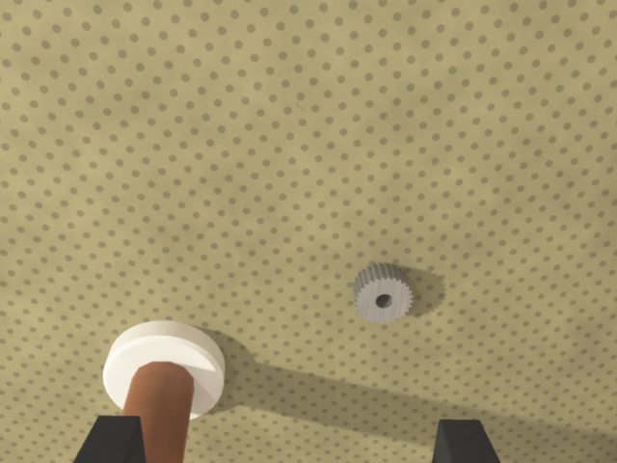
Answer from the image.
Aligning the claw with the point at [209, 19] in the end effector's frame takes 4.9 centimeters left and 4.8 centimeters up.
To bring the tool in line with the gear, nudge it right.
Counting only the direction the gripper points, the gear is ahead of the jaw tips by 26.9 centimeters.
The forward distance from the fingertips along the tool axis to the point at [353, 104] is 27.9 centimeters.
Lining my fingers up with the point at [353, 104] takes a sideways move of 3.5 centimeters right.
